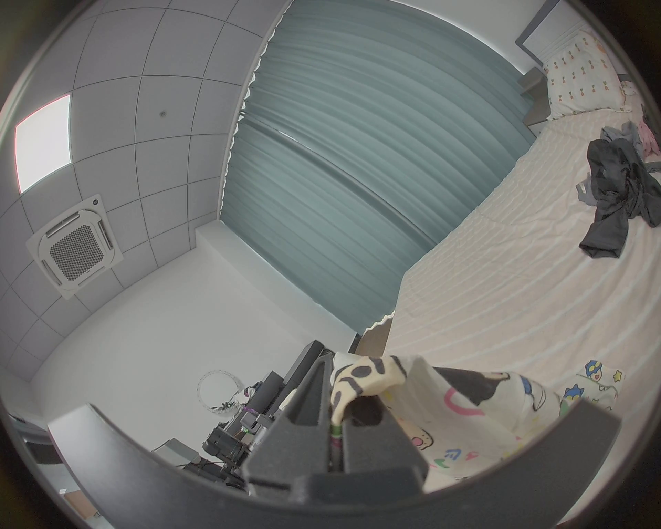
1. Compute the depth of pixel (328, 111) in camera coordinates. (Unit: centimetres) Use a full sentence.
Pixel (328, 111) has a depth from the camera of 125.2 cm.
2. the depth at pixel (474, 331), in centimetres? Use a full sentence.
Pixel (474, 331) sits 46.7 cm from the camera.
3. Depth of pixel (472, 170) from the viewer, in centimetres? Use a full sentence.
The distance from the camera to pixel (472, 170) is 102.5 cm.
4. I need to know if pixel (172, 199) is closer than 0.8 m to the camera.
No.
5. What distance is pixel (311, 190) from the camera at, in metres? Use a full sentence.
In this image, the depth of pixel (311, 190) is roughly 1.726 m.
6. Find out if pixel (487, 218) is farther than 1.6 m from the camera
No.
